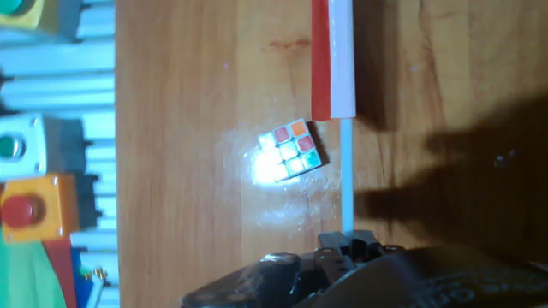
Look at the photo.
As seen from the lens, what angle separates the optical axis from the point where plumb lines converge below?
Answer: 9 degrees
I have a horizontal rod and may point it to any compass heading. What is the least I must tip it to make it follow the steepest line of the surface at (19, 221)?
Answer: 8 degrees
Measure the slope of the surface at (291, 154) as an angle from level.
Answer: 7 degrees
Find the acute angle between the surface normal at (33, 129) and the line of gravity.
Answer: 5 degrees
